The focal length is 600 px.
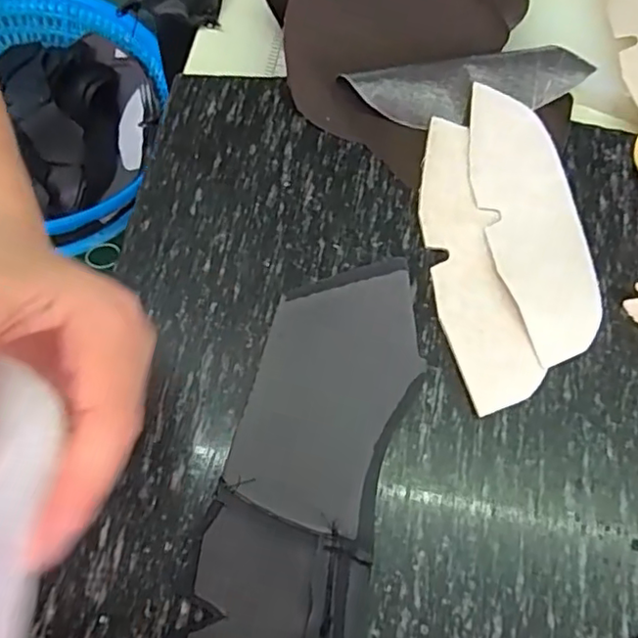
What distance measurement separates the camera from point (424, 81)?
1.167ft

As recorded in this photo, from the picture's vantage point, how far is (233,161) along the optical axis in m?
0.337

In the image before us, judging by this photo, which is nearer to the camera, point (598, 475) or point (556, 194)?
point (598, 475)

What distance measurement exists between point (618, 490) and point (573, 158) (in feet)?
0.627

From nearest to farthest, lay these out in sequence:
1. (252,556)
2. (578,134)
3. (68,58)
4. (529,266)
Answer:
(252,556) < (529,266) < (578,134) < (68,58)

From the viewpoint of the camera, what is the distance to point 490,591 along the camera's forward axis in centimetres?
27.3

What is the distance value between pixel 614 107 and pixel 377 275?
0.713ft

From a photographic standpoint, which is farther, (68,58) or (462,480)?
(68,58)

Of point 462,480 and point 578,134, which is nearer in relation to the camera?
point 462,480

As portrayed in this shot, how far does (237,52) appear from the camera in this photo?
0.392 m

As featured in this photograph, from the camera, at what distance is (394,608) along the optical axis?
26.6 cm

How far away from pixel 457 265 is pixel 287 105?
0.449ft

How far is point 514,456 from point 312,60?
0.811 feet

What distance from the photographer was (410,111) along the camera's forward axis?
0.354m

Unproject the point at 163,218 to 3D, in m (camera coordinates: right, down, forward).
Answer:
(-0.082, -0.053, 0.320)

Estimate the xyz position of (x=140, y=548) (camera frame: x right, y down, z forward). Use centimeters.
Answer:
(-7.8, 10.0, 26.4)

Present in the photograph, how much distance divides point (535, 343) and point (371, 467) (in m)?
0.108

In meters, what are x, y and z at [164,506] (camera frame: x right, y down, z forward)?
(-0.069, 0.084, 0.271)

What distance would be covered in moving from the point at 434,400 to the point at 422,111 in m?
0.172

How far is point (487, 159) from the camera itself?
343mm

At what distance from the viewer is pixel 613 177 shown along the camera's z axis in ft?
1.180

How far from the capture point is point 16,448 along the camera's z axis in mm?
175

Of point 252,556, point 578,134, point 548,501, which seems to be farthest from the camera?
point 578,134
